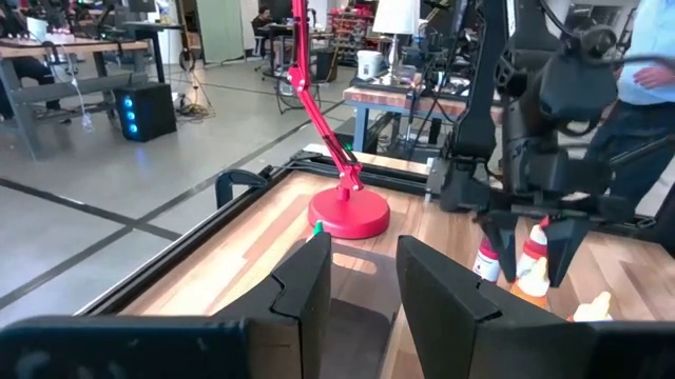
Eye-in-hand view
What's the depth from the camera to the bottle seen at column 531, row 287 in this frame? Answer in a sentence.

The estimated depth of the bottle seen at column 531, row 287 from the camera is 36.0 centimetres.

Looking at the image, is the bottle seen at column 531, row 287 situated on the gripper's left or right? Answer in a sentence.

From the hand's current position, the bottle seen at column 531, row 287 is to the right.

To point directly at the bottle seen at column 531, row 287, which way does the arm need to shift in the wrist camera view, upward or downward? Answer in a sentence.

In the camera picture, the jaws need to travel toward the bottle seen at column 531, row 287 by going down.

